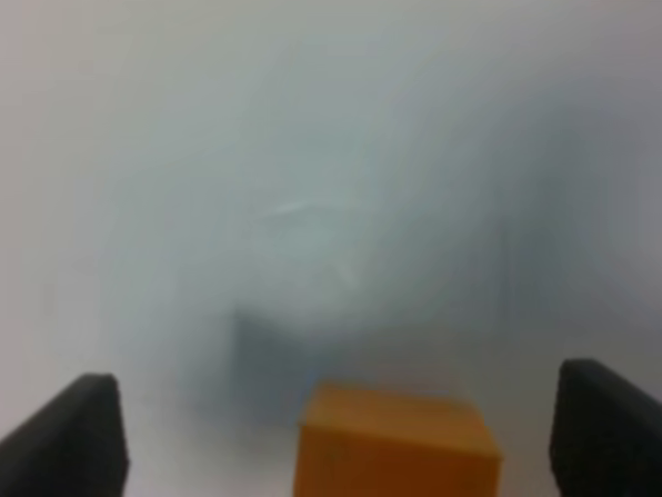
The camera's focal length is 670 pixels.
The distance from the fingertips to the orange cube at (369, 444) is 21 mm.
